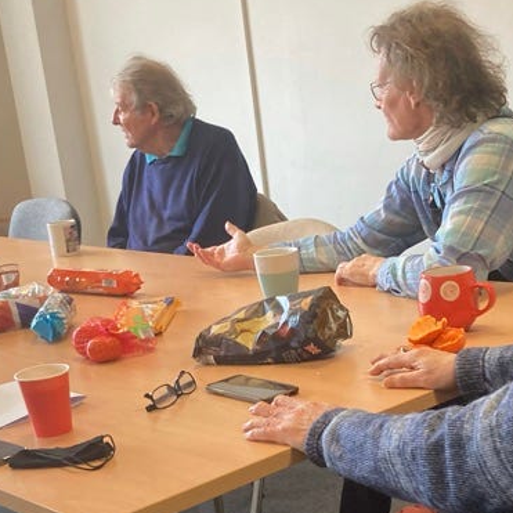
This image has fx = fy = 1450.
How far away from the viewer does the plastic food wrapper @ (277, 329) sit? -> About 2.01 meters.
